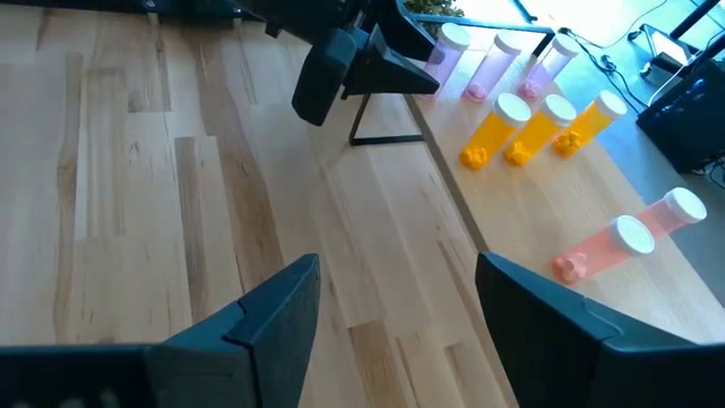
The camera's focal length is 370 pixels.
<question>Where is the white round cap at pixel (630, 232) left-right relative to the gripper fingers, and how far?</question>
<answer>15.4 centimeters right</answer>
<question>Robot self-check: advance 7.6 centimeters in gripper direction; still short of the white round cap at pixel (630, 232)? True or false?</question>
<answer>true</answer>
